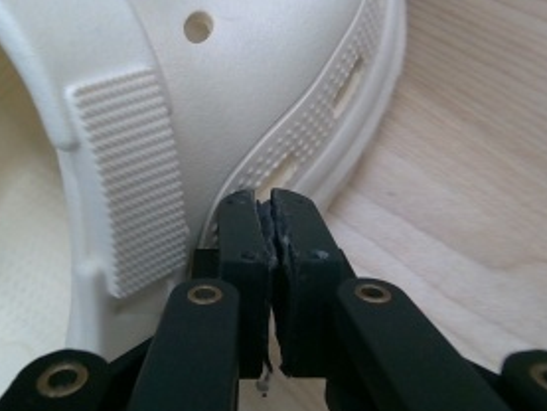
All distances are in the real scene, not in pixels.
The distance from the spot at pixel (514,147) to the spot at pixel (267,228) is 11 cm.
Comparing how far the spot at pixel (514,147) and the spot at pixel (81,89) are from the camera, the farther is the spot at pixel (514,147).
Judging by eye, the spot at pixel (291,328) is 8 cm from the camera.
